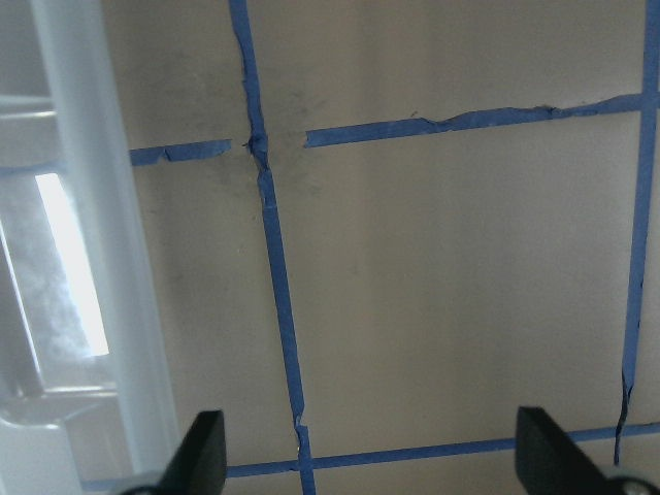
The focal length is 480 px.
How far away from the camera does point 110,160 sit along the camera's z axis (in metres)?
0.294

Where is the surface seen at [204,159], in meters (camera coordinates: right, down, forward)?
(-0.081, -0.053, 0.295)

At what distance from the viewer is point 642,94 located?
0.945 ft

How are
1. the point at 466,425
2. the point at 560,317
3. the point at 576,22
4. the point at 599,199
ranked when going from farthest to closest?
the point at 466,425 > the point at 560,317 > the point at 599,199 > the point at 576,22

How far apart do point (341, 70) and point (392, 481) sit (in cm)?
30.2

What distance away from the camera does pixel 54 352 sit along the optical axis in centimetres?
33.1

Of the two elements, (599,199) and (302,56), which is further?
(599,199)

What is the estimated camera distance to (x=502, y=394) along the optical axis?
1.141ft

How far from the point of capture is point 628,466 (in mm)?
369

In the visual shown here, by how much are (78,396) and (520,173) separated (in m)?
0.341

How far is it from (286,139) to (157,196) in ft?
0.294

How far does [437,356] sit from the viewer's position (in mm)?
338

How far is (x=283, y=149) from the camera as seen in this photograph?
29.4 cm

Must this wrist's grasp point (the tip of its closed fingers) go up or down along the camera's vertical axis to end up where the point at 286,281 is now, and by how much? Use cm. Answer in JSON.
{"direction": "up", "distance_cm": 3.5}

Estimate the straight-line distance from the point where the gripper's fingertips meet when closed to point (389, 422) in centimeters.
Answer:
20.8

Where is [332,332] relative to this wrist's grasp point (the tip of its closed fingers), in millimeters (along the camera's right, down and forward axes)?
(-13, 1, 172)

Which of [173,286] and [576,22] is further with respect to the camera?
[173,286]

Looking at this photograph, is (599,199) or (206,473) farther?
(599,199)

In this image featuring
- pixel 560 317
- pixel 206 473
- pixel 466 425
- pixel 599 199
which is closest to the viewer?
pixel 206 473

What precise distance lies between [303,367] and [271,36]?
0.714ft

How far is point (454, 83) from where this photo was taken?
285 millimetres

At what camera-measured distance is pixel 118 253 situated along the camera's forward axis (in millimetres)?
311

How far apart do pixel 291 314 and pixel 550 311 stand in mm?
179

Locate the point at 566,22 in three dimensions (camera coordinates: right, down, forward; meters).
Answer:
(0.134, -0.129, 0.276)

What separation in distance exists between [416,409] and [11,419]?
0.964 feet

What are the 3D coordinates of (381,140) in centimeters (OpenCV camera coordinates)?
(2.8, -6.4, 29.4)

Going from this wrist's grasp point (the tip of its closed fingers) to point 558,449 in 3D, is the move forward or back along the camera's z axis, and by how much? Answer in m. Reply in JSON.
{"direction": "back", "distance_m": 0.041}
